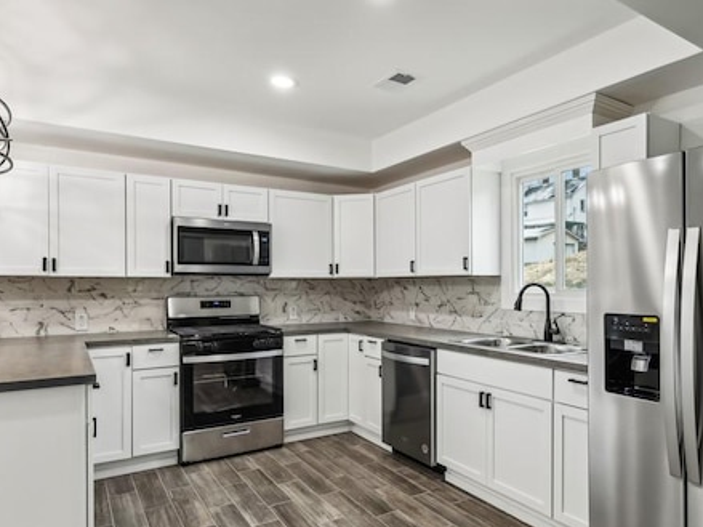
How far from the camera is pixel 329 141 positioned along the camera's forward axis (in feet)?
14.4

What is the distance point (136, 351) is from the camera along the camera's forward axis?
3573 mm

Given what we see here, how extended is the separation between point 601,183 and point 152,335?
10.5ft

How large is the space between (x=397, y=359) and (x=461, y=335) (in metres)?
0.51

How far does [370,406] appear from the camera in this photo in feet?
13.2

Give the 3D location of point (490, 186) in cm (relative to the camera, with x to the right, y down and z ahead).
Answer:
(102, -55, 358)

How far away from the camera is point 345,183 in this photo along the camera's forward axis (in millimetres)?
5160

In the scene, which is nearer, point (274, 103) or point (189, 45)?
point (189, 45)

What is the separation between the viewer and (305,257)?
451cm

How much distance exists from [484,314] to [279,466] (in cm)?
187

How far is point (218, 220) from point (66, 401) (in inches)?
84.2

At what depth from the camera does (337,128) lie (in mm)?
4279

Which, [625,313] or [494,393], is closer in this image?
[625,313]

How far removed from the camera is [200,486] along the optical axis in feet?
10.7

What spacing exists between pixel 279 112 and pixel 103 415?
2475 mm

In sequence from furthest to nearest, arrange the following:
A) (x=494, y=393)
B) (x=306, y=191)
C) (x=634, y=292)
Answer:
(x=306, y=191) > (x=494, y=393) > (x=634, y=292)

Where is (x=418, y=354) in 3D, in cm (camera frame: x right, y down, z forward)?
(47, 63, 338)

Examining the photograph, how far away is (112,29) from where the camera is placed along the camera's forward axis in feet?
8.78

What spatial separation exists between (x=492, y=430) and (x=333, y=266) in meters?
2.26

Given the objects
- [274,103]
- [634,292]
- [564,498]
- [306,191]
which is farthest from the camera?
[306,191]

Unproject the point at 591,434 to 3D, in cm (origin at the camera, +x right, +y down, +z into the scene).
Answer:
(101, 72, 199)

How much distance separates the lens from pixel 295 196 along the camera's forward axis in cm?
447
